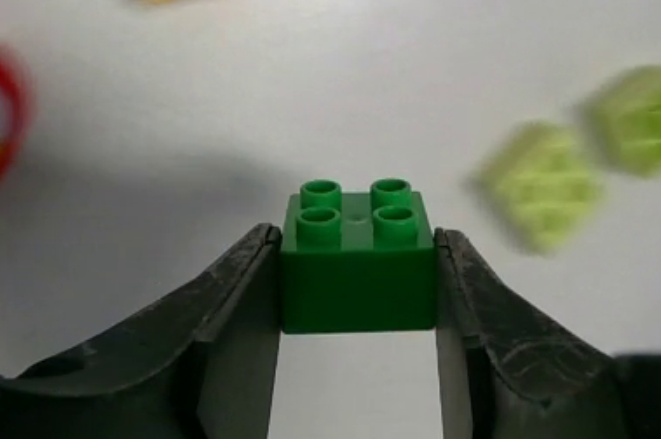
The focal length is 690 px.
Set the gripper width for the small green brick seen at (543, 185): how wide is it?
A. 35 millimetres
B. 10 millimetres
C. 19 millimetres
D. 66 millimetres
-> A. 35 millimetres
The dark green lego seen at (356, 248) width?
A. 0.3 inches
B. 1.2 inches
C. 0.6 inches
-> B. 1.2 inches
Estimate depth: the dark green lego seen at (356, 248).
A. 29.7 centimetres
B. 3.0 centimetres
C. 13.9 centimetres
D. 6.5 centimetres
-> C. 13.9 centimetres
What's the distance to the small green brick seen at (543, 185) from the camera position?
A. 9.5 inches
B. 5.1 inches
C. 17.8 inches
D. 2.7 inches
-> A. 9.5 inches
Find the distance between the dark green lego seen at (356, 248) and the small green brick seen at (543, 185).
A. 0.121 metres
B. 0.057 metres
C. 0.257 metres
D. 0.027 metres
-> A. 0.121 metres
